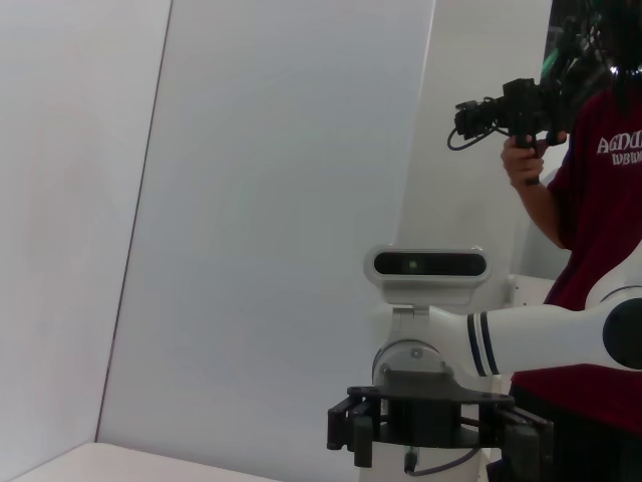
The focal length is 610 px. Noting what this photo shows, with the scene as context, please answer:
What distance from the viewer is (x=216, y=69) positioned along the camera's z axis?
92.0cm

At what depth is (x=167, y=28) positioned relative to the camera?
92.9 centimetres

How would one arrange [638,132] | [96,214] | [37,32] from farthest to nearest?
1. [638,132]
2. [96,214]
3. [37,32]

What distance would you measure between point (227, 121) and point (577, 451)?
762 millimetres

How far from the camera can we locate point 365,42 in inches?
35.65

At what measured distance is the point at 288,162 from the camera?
0.900 meters

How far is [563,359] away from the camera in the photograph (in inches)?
22.28

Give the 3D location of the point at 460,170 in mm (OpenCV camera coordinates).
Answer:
(463, -232, 1941)

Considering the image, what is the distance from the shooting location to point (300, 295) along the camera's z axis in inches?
34.74

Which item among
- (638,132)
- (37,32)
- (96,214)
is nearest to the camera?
(37,32)

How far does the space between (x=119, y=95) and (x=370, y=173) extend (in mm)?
361

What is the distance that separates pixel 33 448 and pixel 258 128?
20.44 inches

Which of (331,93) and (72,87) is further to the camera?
(331,93)

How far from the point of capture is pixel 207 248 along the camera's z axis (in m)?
0.902

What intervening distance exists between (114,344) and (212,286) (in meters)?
0.168

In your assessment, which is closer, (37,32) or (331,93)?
(37,32)

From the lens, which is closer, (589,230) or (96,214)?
(96,214)

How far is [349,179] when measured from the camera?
0.891m

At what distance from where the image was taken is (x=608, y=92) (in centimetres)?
108.2

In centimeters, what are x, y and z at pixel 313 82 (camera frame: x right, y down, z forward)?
(-0.2, -23.8, 90.6)

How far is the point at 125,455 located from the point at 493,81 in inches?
62.20

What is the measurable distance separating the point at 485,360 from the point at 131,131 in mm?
575

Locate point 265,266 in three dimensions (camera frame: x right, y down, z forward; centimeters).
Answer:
(-7.2, 3.4, 89.1)
